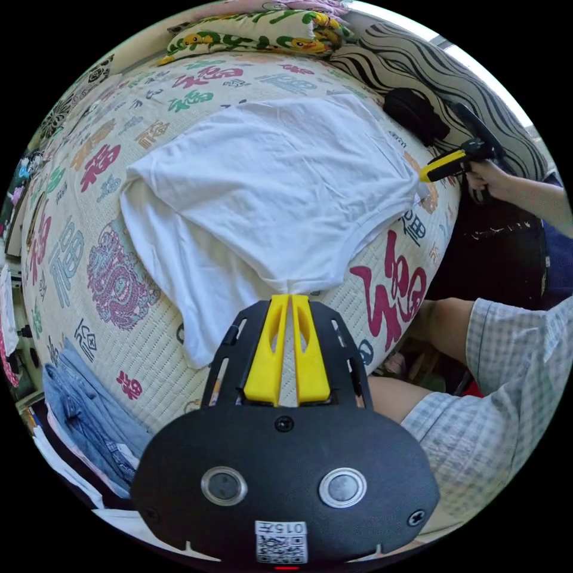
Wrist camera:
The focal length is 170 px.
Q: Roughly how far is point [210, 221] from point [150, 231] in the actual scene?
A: Looks like 9.9cm.
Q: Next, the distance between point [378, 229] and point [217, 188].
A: Around 28.4cm, point to point.
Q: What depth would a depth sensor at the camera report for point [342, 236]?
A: That's 25.7cm.
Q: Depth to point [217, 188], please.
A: Close to 20.4cm.
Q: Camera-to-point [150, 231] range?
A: The depth is 18.5cm.
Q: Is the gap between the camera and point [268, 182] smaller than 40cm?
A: Yes.
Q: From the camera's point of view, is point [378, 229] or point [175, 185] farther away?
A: Point [378, 229] is farther.
